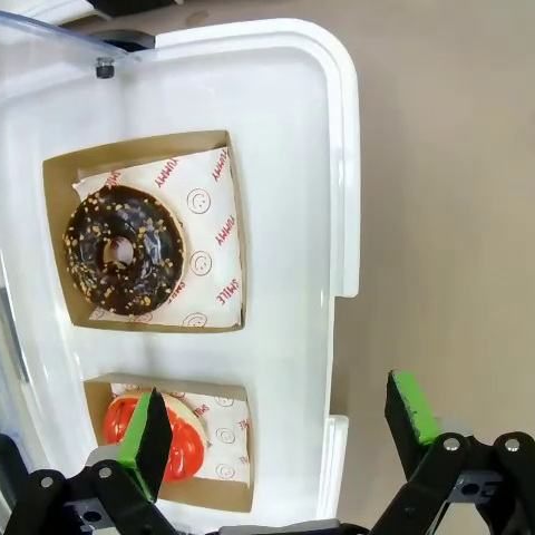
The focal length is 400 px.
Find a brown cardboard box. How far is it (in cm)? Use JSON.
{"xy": [66, 169], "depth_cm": 27.9}
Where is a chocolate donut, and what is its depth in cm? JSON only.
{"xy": [133, 289], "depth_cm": 27.8}
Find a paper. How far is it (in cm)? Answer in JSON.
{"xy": [224, 418], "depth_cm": 32.8}
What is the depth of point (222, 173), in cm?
27.2
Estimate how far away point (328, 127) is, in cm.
24.4
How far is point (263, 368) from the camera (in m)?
0.310
